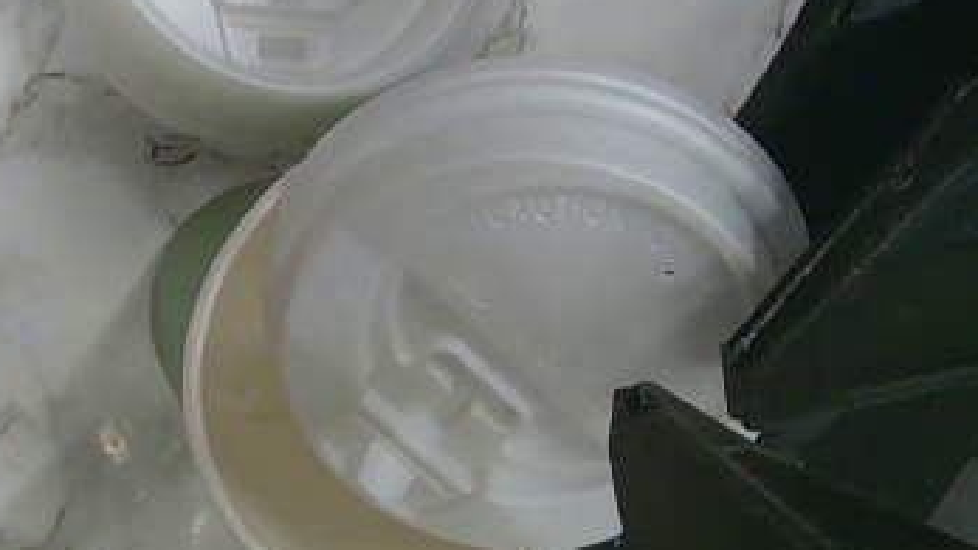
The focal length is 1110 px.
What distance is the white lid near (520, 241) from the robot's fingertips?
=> ~4.0 cm
